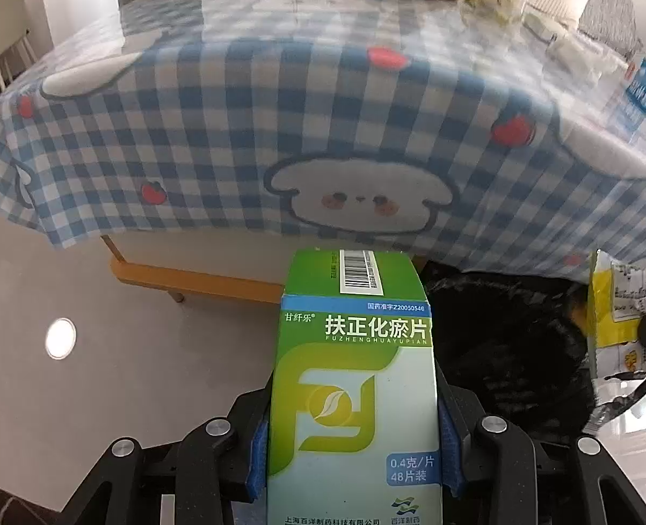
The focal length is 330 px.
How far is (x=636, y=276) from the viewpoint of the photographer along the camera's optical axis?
122mm

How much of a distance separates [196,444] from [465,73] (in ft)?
0.634

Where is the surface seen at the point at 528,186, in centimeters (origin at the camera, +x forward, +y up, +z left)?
(18.1, 5.2, -13.1)

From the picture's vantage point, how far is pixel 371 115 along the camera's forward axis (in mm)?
165

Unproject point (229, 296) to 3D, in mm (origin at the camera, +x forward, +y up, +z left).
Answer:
(406, -41, 119)

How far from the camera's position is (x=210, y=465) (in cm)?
6.0

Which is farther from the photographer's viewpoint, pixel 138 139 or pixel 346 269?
pixel 138 139

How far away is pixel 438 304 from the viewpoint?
0.319m

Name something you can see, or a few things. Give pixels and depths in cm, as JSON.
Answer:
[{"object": "black-lined trash bin", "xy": [508, 358], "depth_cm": 34.8}]

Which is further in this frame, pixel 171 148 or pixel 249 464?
pixel 171 148

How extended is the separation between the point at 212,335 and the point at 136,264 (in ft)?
0.647

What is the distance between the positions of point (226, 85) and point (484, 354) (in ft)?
1.307

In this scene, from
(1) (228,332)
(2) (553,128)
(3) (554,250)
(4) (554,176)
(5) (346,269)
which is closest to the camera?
(5) (346,269)

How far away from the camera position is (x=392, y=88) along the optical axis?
0.150m

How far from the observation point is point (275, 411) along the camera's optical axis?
0.273 ft

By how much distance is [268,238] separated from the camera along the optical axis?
1.077ft

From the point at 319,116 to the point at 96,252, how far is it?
69.2 centimetres

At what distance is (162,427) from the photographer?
45.6 cm
